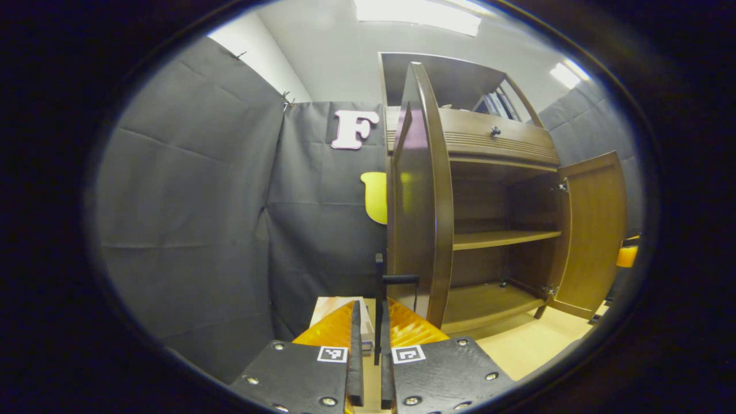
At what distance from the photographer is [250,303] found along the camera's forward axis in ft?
2.00

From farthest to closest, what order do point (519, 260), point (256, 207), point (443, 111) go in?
point (256, 207)
point (519, 260)
point (443, 111)

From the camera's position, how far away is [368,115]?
109.0 cm

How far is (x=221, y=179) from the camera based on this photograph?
22.79 inches

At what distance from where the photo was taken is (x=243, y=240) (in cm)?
67.4

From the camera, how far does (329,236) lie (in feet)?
3.21

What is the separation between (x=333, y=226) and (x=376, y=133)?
708 mm

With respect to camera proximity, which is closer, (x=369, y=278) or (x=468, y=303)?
(x=468, y=303)

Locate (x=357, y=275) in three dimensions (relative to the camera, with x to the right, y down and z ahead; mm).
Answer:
(-50, 434, 994)

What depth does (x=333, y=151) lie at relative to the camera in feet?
3.38

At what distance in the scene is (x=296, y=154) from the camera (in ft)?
3.25

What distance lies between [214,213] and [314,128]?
0.83 meters

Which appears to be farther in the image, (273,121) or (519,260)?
(273,121)

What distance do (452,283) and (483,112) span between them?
0.84 metres

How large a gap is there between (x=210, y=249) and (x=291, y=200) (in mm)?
541

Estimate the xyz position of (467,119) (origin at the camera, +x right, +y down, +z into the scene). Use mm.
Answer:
(265, -267, 380)

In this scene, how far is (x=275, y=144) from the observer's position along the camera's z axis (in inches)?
38.09

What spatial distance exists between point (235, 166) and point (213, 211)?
0.26 meters

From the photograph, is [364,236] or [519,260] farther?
[364,236]

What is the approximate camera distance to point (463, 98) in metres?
0.70

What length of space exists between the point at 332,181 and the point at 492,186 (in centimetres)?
81.4

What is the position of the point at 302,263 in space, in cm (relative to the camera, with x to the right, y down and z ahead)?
(-35.5, 34.4, 94.0)

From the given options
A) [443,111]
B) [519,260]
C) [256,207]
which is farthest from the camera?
[256,207]
